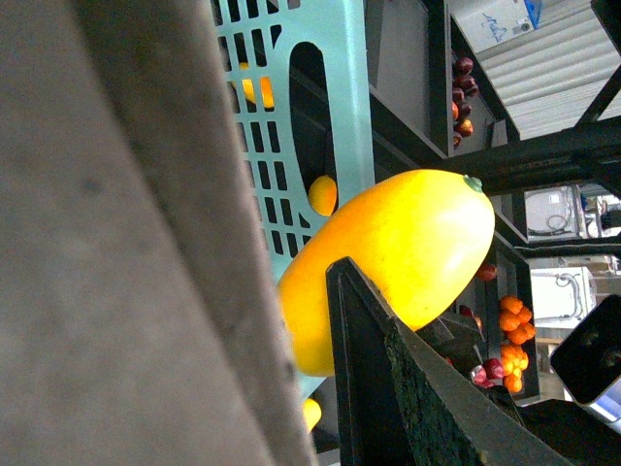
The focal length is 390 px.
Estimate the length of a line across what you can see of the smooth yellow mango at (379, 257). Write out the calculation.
Real size: about 4.6 cm
Endpoints: (349, 201), (417, 328)
Size in the image = sqrt((417 - 349)^2 + (328 - 201)^2) = 144 px
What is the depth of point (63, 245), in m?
0.064
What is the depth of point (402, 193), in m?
0.119
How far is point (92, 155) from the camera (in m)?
0.068
